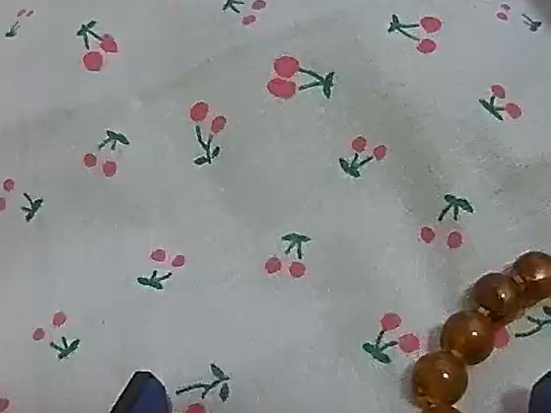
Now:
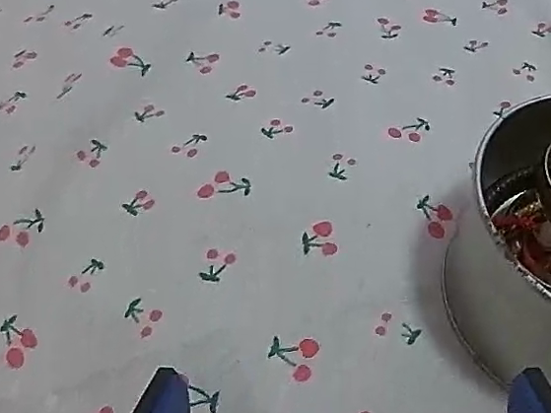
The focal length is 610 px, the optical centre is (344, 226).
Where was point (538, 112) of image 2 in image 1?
out of view
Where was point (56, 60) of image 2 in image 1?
out of view
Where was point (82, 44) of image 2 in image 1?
out of view
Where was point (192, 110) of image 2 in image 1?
out of view
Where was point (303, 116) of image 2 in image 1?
out of view
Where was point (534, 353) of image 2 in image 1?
out of view
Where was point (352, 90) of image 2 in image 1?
out of view
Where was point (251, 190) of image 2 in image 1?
out of view
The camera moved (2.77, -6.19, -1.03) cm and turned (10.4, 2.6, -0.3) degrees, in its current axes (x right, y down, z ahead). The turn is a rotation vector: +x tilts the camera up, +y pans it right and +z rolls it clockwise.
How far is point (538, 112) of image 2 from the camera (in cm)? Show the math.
Match in image 1: out of view, so can't triangulate
Depth ≈ 19.7 cm
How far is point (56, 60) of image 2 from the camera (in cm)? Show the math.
Match in image 1: out of view, so can't triangulate
Depth ≈ 25.8 cm
